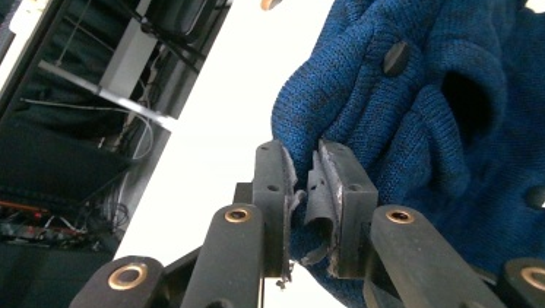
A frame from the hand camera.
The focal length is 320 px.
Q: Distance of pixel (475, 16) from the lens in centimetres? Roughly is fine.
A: ~12 centimetres
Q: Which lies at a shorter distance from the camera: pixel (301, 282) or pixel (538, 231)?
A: Pixel (538, 231)
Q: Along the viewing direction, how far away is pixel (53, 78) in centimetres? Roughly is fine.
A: ~155 centimetres
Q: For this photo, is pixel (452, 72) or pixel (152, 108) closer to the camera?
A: Pixel (452, 72)
